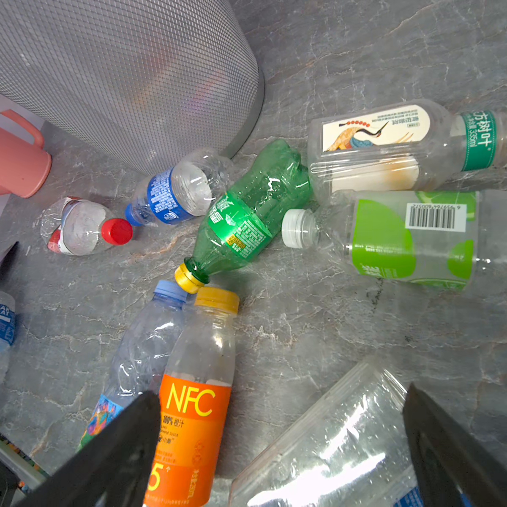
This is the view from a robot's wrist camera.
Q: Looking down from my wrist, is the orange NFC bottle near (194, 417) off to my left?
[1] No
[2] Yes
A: 2
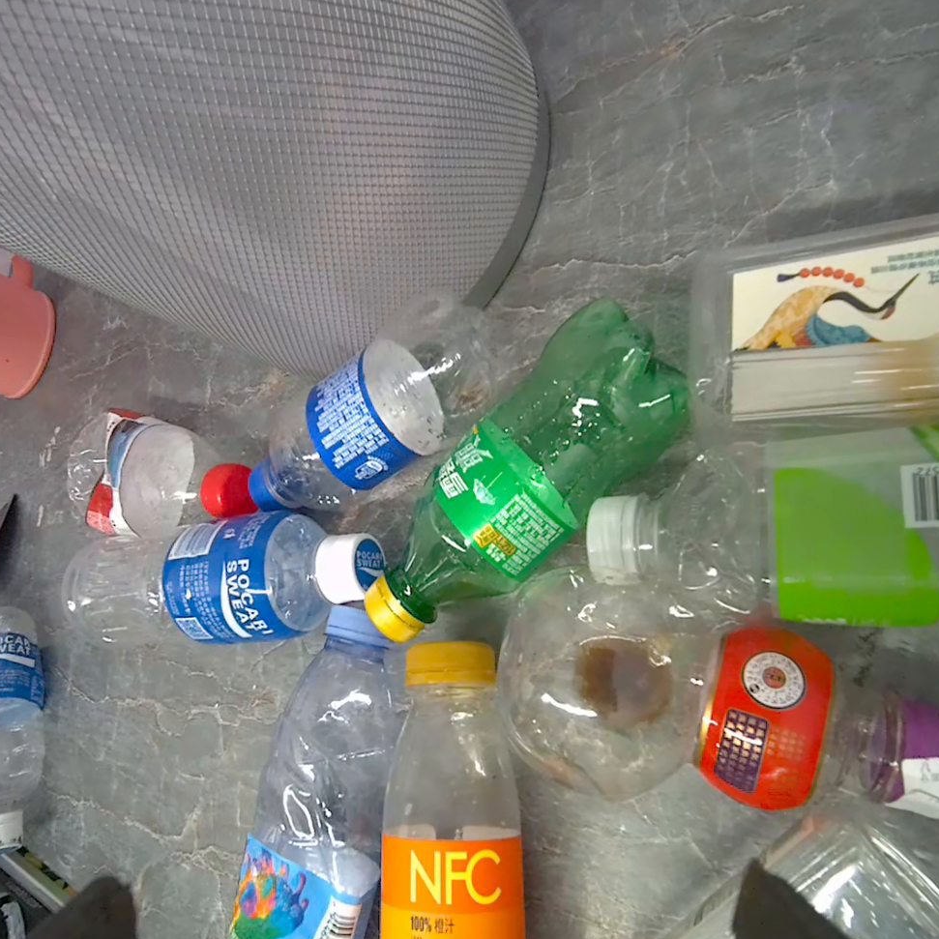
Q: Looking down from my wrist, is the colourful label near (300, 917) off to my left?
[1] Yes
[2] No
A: 1
